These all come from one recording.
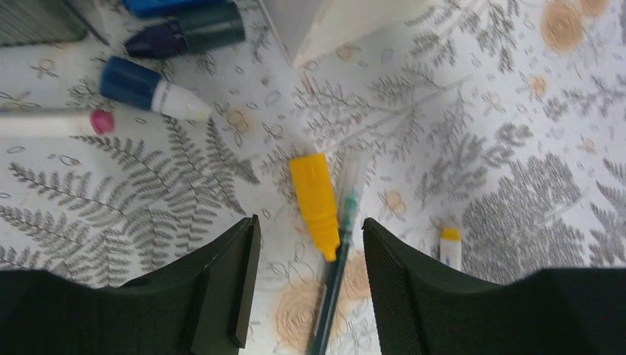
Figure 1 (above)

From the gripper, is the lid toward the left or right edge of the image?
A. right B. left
B. left
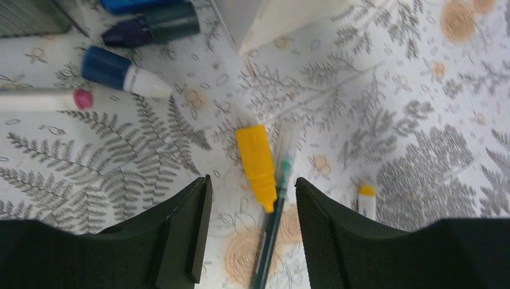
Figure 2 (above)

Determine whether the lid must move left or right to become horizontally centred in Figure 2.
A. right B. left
A. right
